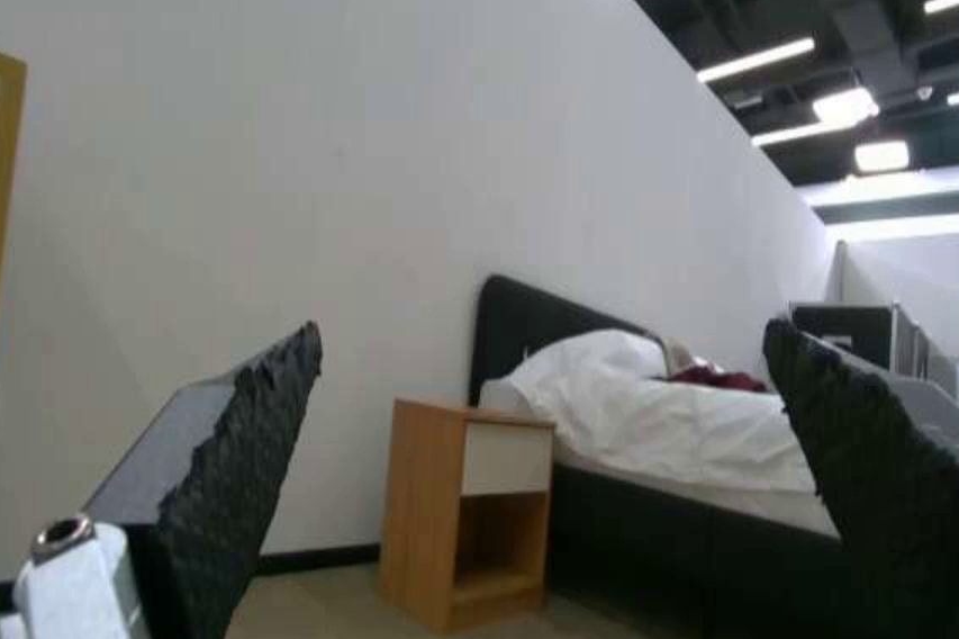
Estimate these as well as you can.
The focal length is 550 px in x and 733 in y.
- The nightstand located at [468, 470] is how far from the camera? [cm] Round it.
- I'd estimate 138 cm.
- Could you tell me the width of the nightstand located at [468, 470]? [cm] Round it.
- I'd put it at 47 cm.
